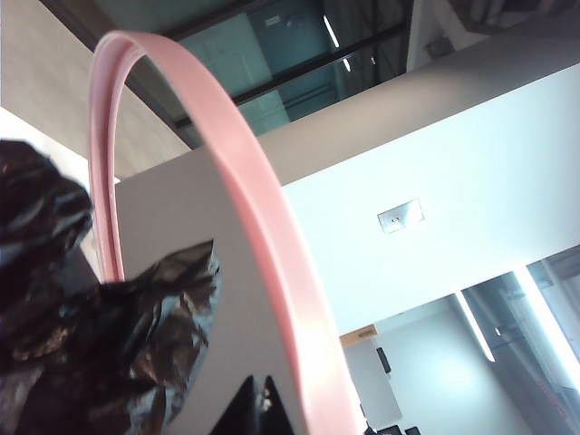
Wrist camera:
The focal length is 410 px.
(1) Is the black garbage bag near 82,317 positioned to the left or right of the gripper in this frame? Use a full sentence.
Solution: To center on the black garbage bag near 82,317, the arm must translate left.
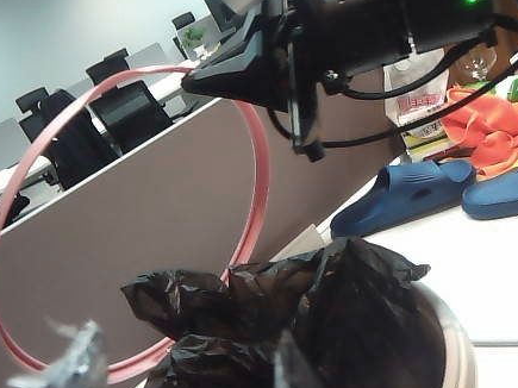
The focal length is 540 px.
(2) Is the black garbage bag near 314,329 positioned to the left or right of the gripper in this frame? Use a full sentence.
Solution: To center on the black garbage bag near 314,329, the arm must translate right.
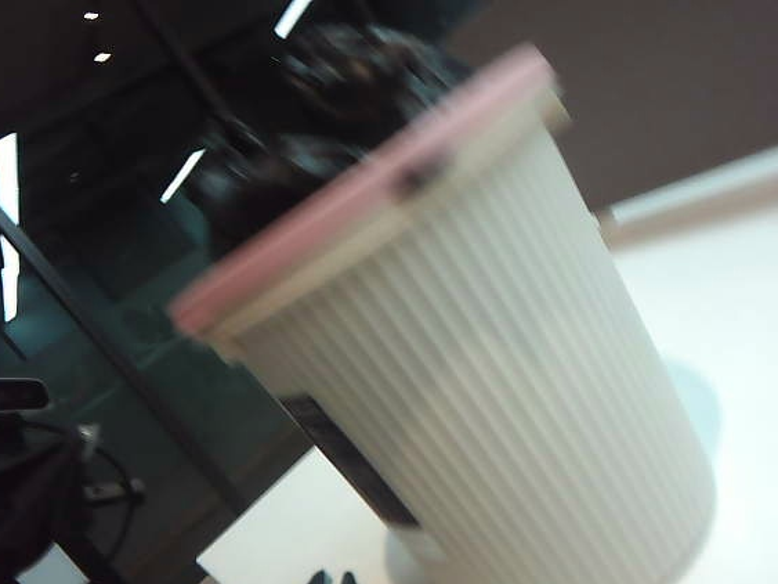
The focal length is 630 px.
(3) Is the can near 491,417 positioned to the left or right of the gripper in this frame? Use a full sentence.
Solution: To center on the can near 491,417, the arm must translate right.
